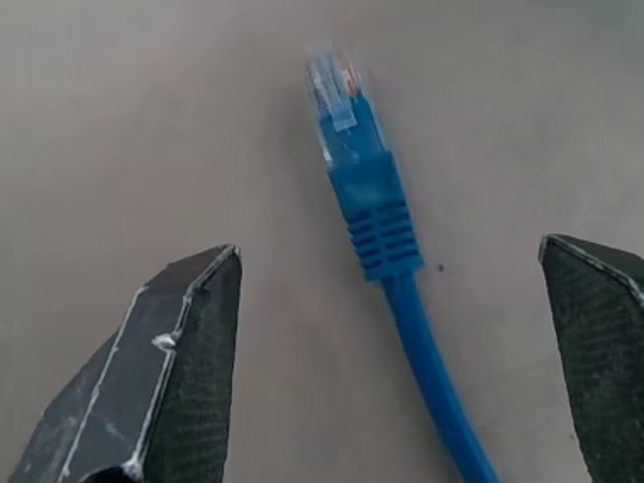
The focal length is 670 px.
i need the depth for the spot at pixel (436, 375)
1: 39.0 centimeters
2: 20.8 centimeters
3: 73.3 centimeters
4: 11.1 centimeters

4

Estimate how far the spot at pixel (316, 310) lies from the spot at pixel (310, 402) in the physical scene.
1: 9.6 centimeters
2: 5.2 centimeters
3: 2.8 centimeters
4: 1.5 centimeters

4

Estimate depth: the spot at pixel (448, 61).
1: 24.8 centimeters
2: 3.3 centimeters
3: 6.5 centimeters
4: 12.7 centimeters

4

